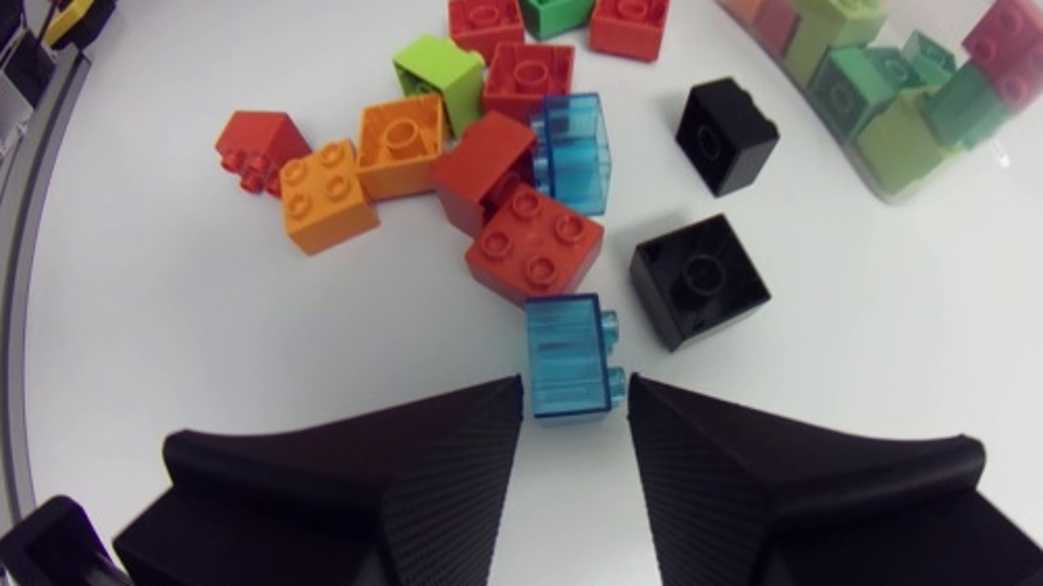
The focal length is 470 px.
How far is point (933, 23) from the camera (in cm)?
11.0
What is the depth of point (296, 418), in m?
0.133
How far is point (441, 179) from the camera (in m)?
0.137
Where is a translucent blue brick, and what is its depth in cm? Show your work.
Pixel: (570, 161)
Opposite edges: (534, 157), (606, 153)
Span in pixels = sqrt((606 - 534)^2 + (157 - 153)^2) = 72 px
Actual span ≈ 2.3 cm
Distance = focal length * actual span / span in pixels = 470 * 2.3 / 72 = 15.0 cm
